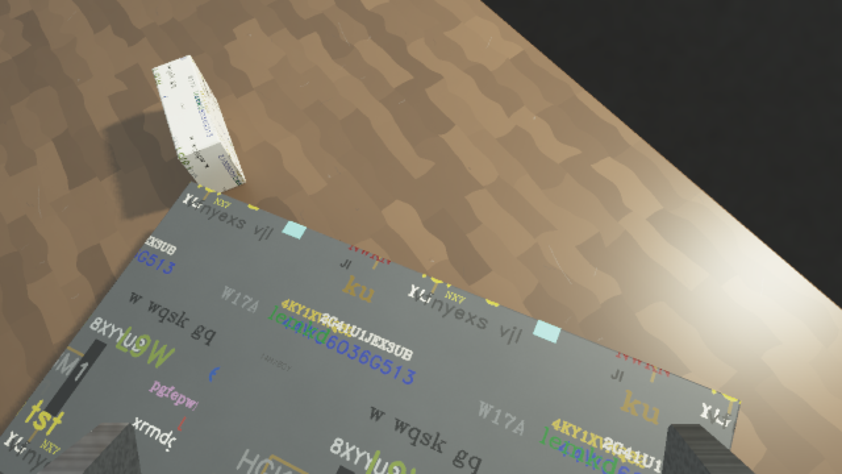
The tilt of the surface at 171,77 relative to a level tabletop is 0°.
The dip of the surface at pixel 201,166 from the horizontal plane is 90°.
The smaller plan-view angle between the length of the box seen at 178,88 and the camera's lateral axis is 66°.
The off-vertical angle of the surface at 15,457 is 90°.
